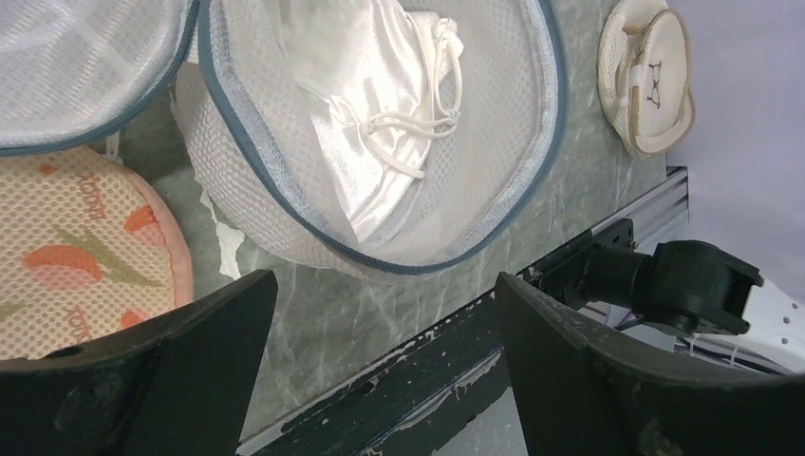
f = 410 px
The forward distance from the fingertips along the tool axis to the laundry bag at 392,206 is 91 millimeters.
